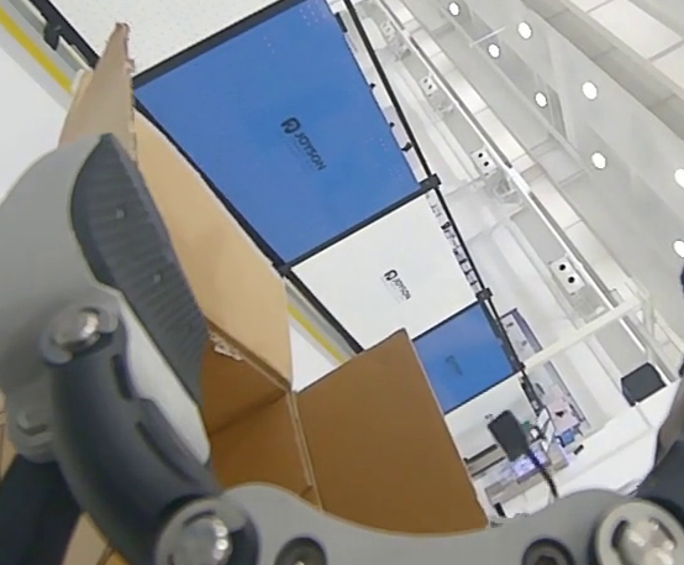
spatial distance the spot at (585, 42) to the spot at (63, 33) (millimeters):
5932
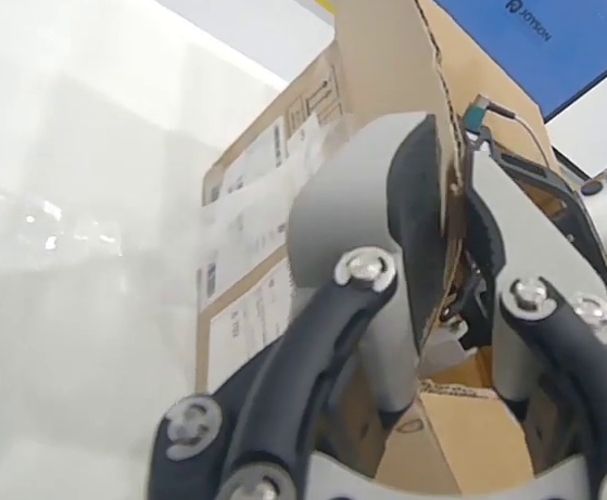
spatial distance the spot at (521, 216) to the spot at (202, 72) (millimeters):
448
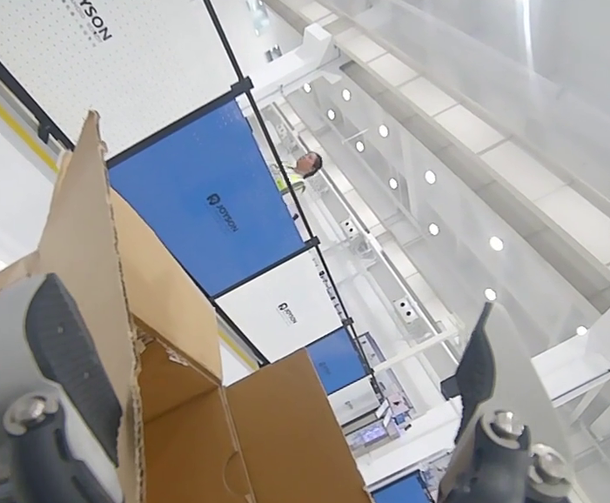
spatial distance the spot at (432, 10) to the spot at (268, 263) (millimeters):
4985
